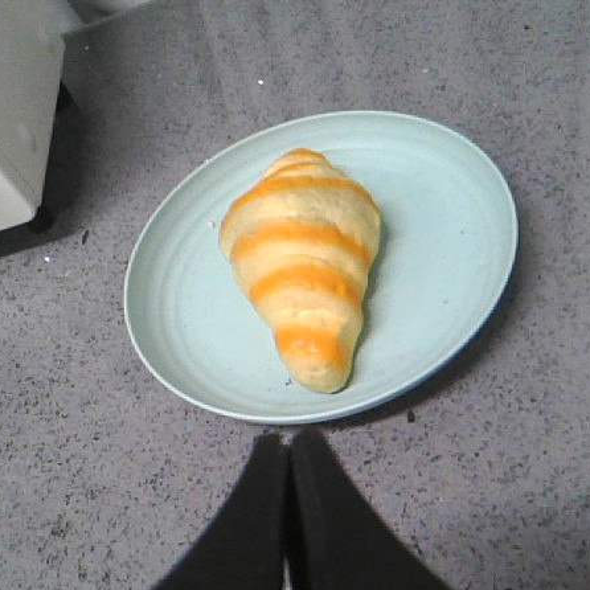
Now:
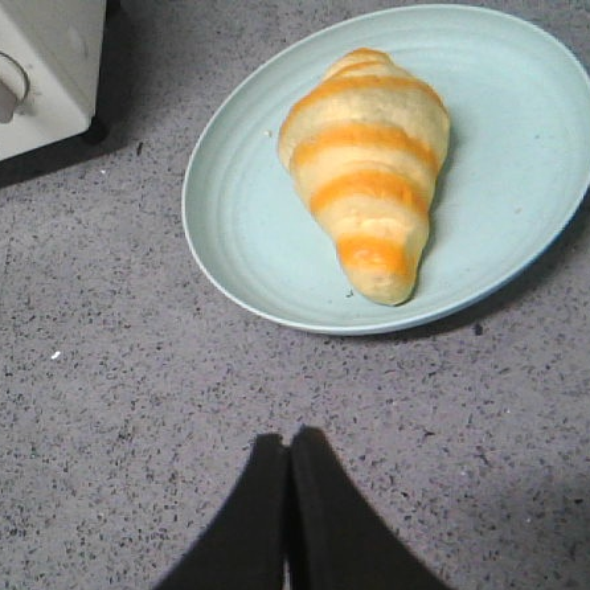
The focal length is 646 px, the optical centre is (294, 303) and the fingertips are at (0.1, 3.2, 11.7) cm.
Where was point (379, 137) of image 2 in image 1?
[314, 233]
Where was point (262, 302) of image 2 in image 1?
[202, 391]
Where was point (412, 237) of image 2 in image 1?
[346, 327]
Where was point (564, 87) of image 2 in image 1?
[484, 188]
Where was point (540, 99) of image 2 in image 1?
[463, 198]
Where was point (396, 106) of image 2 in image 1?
[329, 205]
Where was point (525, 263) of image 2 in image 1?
[453, 352]
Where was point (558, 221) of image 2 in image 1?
[483, 312]
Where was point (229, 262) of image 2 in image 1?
[170, 350]
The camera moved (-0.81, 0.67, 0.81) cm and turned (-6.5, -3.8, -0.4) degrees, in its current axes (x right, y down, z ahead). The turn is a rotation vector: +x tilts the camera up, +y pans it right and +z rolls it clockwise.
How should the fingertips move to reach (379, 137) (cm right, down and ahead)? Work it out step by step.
In image 1: (314, 233)
Lens distortion: small
Corrected for the turn = (314, 233) rotated by (6.5, 3.8, 0.4) degrees = (359, 157)
Shift in x = 359 - 379 = -20 px
Pixels from centre = 359 - 294 = 65 px
Depth = (focal length * move right - pixels from centre * move ahead) / shift = (646 * (-0.81) - 65 * 0.81) / (-20) = (-523.26 - 52.65) / (-20) = -575.91 / (-20) = 28.8 cm
Right of the camera = (x - centre x) * depth / focal length = (379 - 294) * 28.8 / 646 = 3.8 cm
Down from the camera = (y - centre y) * depth / focal length = (137 - 303) * 28.8 / 646 = -7.4 cm
Offset = (right, down, depth) - fingertips = (3.8, -7.4, 28.8) - (0.1, 3.2, 11.7) = (3.7, -10.6, 17.1) cm
Would closing now pinch that exact spot? no
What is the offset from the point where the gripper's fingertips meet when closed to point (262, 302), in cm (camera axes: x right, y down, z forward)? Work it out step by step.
In image 1: (202, 391)
Lens distortion: small
Corrected for the turn = (202, 391) rotated by (6.5, 3.8, 0.4) degrees = (246, 316)
Shift in x = 246 - 262 = -16 px
Pixels from centre = 246 - 294 = -48 px
Depth = (focal length * move right - pixels from centre * move ahead) / shift = (646 * (-0.81) - (-48) * 0.81) / (-16) = (-523.26 - (-38.88)) / (-16) = -484.38 / (-16) = 30.3 cm
Right of the camera = (x - centre x) * depth / focal length = (262 - 294) * 30.3 / 646 = -1.5 cm
Down from the camera = (y - centre y) * depth / focal length = (302 - 303) * 30.3 / 646 = 0.0 cm
Offset = (right, down, depth) - fingertips = (-1.5, 0.0, 30.3) - (0.1, 3.2, 11.7) = (-1.6, -3.2, 18.6) cm
Would closing now pinch that exact spot? no
